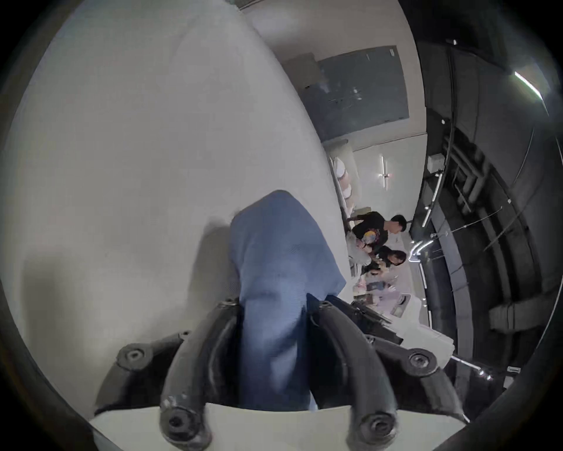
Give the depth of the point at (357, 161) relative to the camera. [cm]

Its depth is about 315.2 centimeters.

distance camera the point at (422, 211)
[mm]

It's about 4030 millimeters away.

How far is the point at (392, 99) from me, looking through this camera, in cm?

191.5 centimeters from the camera.

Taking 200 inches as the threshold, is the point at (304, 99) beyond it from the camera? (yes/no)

no

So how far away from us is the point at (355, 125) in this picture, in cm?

Maybe 251.3 centimeters.

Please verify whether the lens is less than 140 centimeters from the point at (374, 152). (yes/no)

no

